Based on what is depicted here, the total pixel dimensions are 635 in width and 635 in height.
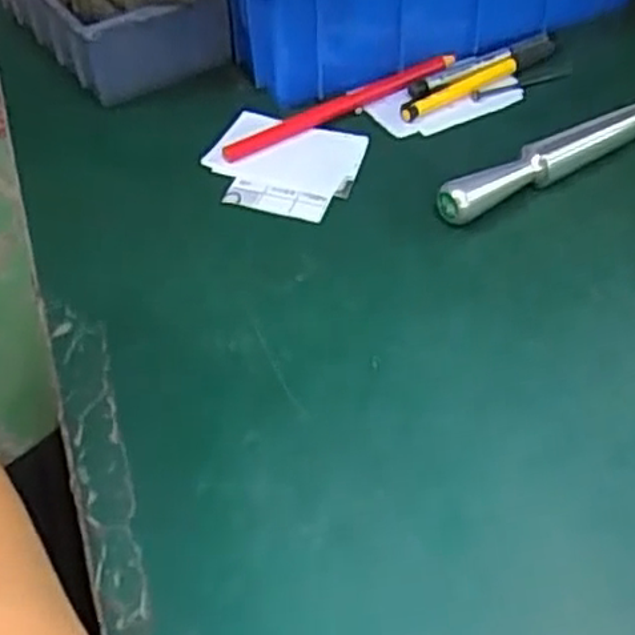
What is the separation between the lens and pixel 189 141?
0.48 m

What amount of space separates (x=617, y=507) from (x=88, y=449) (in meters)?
0.21

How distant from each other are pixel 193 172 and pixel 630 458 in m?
0.28

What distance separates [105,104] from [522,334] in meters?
0.29

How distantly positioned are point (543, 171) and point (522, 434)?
16.5cm

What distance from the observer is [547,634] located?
28.8 centimetres

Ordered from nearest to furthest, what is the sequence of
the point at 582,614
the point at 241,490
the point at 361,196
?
the point at 582,614
the point at 241,490
the point at 361,196

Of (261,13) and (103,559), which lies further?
(261,13)

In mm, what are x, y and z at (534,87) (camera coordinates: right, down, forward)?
(136, -144, 514)

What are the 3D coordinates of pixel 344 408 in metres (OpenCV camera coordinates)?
(0.012, 0.038, 0.353)

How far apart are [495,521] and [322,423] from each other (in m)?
0.08

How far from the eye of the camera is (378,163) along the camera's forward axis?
46.9 cm

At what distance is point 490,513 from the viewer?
320 mm

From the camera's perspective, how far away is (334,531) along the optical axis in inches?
12.41

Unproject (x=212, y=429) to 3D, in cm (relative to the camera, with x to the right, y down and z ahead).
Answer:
(-4.3, 4.6, 34.9)

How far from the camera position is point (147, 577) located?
0.31 m

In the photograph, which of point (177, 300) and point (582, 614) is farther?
point (177, 300)

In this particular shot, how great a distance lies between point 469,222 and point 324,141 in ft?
0.34

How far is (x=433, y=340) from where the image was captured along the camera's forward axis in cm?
37.7

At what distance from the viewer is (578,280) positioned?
399mm

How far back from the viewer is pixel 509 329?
0.38m

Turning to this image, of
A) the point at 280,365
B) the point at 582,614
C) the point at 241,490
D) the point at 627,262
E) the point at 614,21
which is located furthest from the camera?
the point at 614,21

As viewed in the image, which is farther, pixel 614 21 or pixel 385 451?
pixel 614 21
